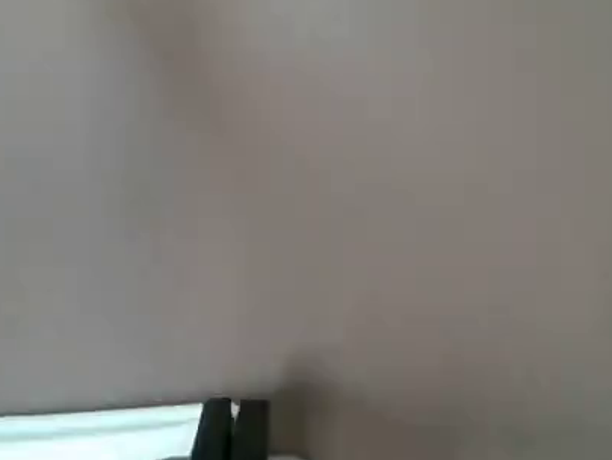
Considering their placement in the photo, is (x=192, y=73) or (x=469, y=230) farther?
(x=192, y=73)

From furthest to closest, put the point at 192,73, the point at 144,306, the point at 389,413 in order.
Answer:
the point at 192,73
the point at 144,306
the point at 389,413

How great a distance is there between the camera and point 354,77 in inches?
7.81

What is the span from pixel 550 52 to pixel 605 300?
0.260ft

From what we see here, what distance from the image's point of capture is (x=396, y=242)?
7.12 inches

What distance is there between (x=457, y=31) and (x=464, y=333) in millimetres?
99

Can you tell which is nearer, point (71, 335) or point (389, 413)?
point (389, 413)

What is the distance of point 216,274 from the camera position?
0.188m

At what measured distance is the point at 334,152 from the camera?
192 mm

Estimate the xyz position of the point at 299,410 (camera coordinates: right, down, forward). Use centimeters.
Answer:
(-0.2, 5.3, 17.2)

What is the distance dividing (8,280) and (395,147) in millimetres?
141

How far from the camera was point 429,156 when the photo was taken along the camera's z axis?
18.7 centimetres

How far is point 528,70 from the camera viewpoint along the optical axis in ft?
0.619

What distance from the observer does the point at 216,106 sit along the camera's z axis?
0.670ft

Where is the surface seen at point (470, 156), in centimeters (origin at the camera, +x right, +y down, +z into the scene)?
(5.1, -2.3, 18.4)

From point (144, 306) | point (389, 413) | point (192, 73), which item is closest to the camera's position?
point (389, 413)

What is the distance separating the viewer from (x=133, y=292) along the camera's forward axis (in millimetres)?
191

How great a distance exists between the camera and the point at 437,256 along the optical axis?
0.178m

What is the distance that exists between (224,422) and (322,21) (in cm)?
14.0

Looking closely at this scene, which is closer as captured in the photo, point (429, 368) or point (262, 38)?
point (429, 368)

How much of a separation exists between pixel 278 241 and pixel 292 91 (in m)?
0.053

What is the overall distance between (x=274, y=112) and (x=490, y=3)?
0.264 ft

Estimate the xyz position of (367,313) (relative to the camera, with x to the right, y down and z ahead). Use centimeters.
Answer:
(1.8, 2.5, 17.7)
